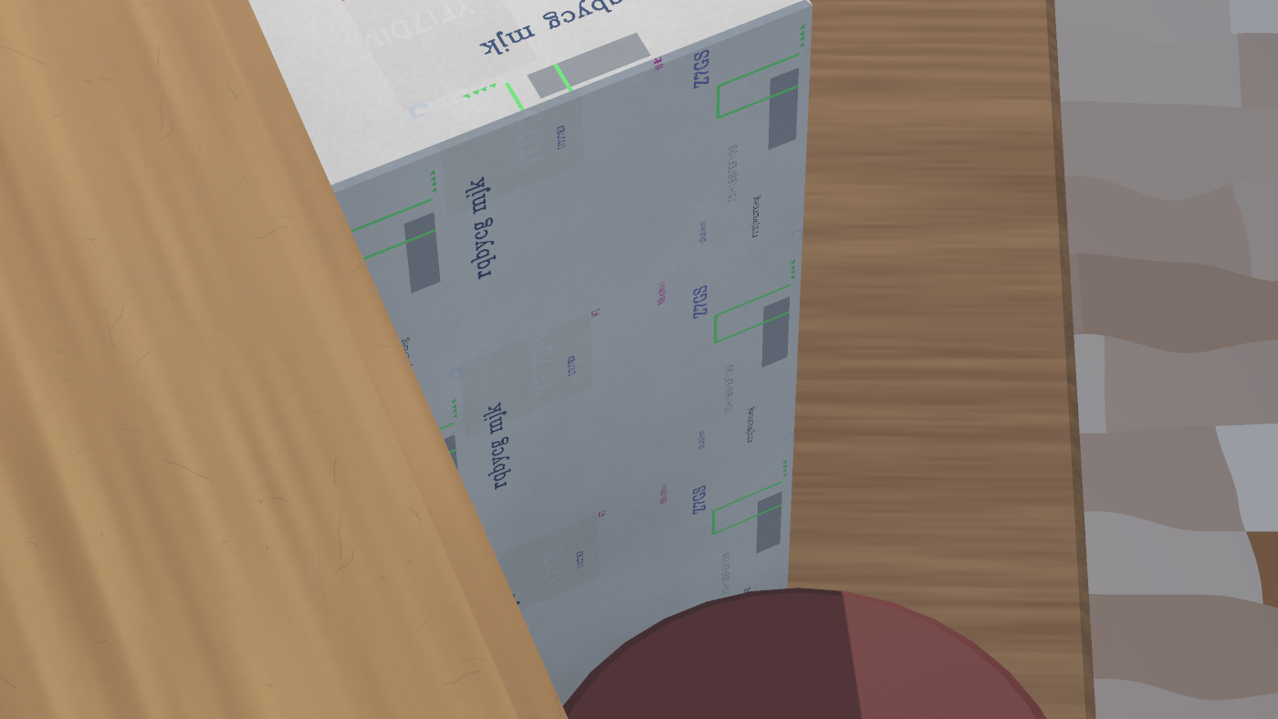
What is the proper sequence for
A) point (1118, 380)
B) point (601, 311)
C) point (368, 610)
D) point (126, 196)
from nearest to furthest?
point (368, 610) → point (126, 196) → point (601, 311) → point (1118, 380)

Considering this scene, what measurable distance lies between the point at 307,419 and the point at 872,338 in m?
0.37

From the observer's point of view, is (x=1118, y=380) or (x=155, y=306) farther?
(x=1118, y=380)

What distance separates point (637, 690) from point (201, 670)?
22.0cm

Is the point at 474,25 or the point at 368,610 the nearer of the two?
the point at 368,610

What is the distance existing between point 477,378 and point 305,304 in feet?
0.66

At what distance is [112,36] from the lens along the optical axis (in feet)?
1.23

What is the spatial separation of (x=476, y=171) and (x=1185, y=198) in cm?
118.5

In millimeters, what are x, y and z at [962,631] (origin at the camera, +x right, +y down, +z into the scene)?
(57, 48, 675)

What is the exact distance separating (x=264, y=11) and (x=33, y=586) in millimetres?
196

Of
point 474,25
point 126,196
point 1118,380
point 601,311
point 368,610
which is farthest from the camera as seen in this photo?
point 1118,380

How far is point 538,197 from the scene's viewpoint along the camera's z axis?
531mm

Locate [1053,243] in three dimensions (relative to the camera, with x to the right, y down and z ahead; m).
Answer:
(0.078, -0.022, 0.721)

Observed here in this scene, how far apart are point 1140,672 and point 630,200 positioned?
1.03m

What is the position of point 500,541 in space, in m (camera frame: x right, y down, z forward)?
(-0.022, 0.029, 0.600)

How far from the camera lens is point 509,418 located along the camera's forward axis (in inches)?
22.54

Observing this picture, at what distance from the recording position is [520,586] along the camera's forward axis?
614 millimetres

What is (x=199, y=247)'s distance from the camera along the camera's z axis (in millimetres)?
362

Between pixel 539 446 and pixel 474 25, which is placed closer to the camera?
pixel 474 25

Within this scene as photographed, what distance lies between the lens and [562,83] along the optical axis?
0.52 metres

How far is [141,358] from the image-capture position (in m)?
0.35

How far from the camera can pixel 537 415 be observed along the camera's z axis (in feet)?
1.89

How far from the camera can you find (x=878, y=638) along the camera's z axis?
556 mm
